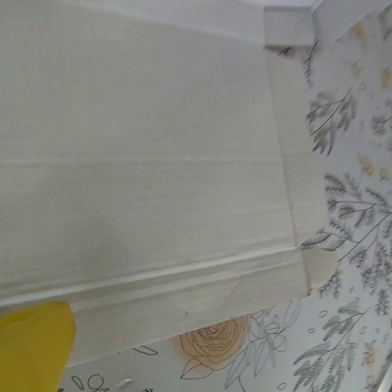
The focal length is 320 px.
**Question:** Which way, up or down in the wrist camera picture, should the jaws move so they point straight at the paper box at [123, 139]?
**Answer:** Up

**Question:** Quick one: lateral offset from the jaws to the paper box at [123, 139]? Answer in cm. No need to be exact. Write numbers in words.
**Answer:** Left five centimetres

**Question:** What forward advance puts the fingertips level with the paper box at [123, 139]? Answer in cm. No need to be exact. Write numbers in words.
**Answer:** Eight centimetres

